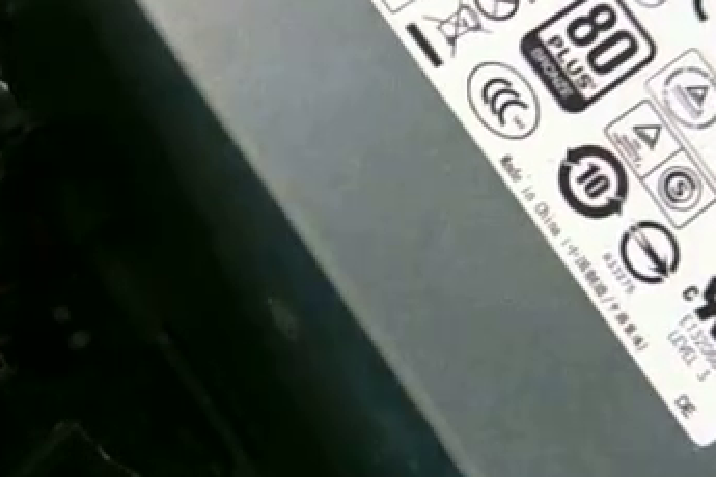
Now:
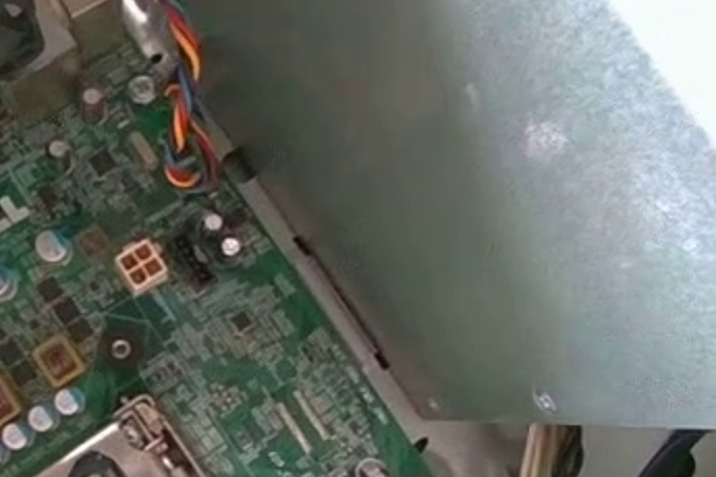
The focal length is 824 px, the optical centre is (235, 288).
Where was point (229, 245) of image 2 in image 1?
[78, 339]
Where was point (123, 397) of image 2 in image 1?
out of view
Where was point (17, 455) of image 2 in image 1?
out of view
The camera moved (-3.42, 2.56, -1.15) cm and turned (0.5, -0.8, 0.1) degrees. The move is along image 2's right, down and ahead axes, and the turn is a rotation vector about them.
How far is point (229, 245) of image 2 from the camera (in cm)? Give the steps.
Same point in image 1: (78, 339)
Lens distortion: small
Without the rotation = (78, 339) rotated by (-0.5, 0.8, -0.1) degrees = (90, 346)
Shift in x = 90 - 229 = -139 px
Pixels from centre = 90 - 235 = -145 px
Depth = (focal length * move right - pixels from centre * move ahead) / shift = (824 * (-3.42) - (-145) * (-1.15)) / (-139) = (-2818.08 - 166.75) / (-139) = -2984.83 / (-139) = 21.5 cm
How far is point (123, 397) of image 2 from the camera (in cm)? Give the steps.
Same point in image 1: out of view, so can't triangulate
Depth: about 20.9 cm
